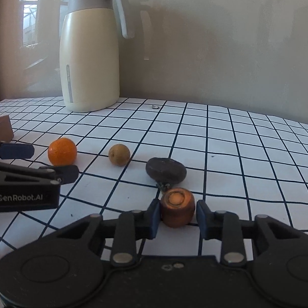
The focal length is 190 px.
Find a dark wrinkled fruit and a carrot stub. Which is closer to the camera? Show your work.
Dark wrinkled fruit: pixel (165, 170), depth ≈ 18.9 cm
Carrot stub: pixel (177, 207), depth ≈ 13.4 cm
Compare the depths: 13.4 < 18.9
Closer: carrot stub
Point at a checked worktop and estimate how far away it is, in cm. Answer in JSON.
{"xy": [234, 143], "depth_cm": 29.2}
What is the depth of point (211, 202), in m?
0.19
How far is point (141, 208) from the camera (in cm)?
17.6
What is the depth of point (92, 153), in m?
0.24
